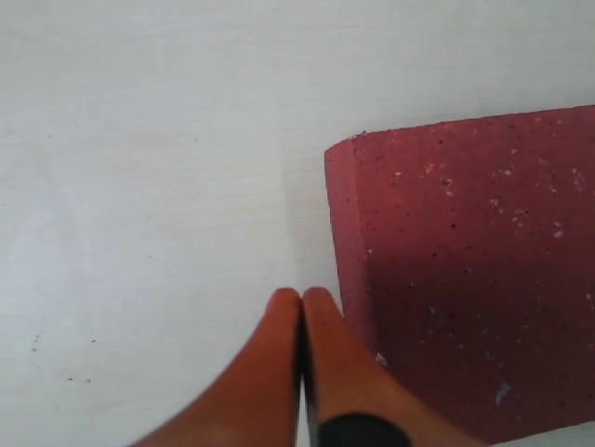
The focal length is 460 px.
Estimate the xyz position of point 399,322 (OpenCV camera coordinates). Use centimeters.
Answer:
(3.7, 4.2, 16.3)

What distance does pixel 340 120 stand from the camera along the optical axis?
0.701 feet

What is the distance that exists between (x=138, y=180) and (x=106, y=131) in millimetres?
25

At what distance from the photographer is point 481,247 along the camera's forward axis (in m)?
0.167

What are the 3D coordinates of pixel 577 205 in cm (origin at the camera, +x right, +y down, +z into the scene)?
(10.6, 0.1, 17.4)

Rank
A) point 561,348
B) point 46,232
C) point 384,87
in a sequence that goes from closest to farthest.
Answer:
point 561,348, point 46,232, point 384,87

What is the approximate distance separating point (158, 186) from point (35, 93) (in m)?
0.063

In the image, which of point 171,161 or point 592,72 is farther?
point 592,72

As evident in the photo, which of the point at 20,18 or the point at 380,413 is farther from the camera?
the point at 20,18

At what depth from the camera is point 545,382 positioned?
6.68 inches

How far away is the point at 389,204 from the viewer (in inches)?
6.45

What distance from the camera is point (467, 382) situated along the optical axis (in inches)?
6.51

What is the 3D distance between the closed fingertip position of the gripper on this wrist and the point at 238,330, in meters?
0.092

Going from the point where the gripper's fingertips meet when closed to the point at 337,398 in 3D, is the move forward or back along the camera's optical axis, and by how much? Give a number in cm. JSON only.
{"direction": "back", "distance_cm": 5.0}

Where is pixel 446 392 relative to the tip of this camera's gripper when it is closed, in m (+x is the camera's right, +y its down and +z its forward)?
(0.052, 0.036, 0.045)

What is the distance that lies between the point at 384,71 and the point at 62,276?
6.68 inches

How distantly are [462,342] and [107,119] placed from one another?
0.169 meters

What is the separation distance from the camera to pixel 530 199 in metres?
0.171

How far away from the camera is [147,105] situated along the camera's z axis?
0.202 meters

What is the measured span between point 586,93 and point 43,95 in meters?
0.255

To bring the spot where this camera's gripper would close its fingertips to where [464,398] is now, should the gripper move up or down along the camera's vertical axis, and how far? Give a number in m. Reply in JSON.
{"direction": "down", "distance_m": 0.038}

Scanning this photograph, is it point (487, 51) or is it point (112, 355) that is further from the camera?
point (487, 51)

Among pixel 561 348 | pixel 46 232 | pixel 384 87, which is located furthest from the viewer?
pixel 384 87

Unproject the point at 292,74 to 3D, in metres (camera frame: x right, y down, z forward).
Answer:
(-0.002, -0.059, 0.211)

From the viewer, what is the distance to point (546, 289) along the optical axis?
171mm

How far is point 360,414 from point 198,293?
14.7 cm

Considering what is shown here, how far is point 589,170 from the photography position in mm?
175
